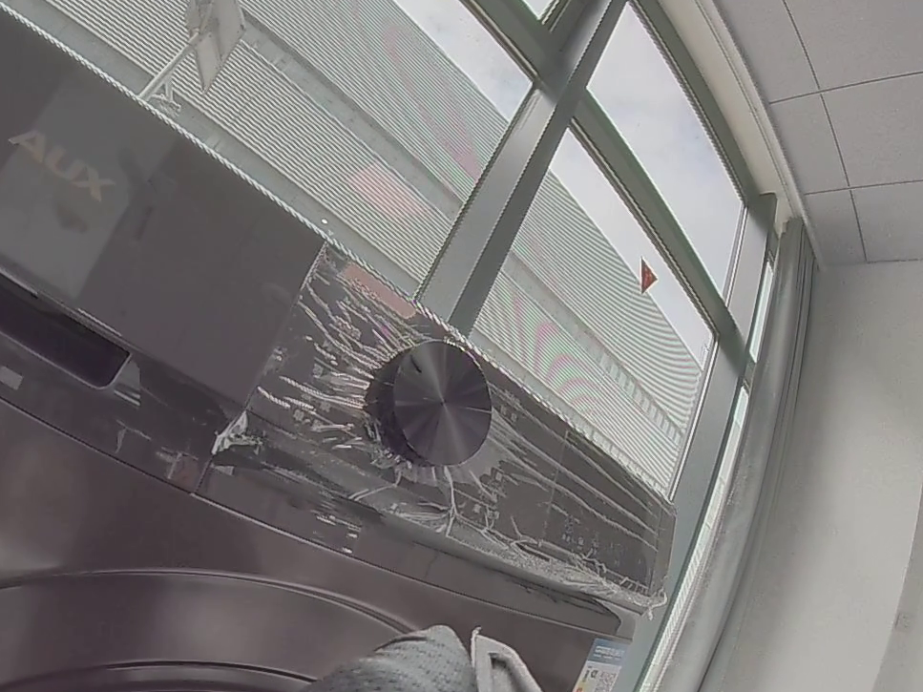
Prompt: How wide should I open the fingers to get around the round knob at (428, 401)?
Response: 0.059 m

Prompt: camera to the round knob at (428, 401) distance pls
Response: 0.223 m

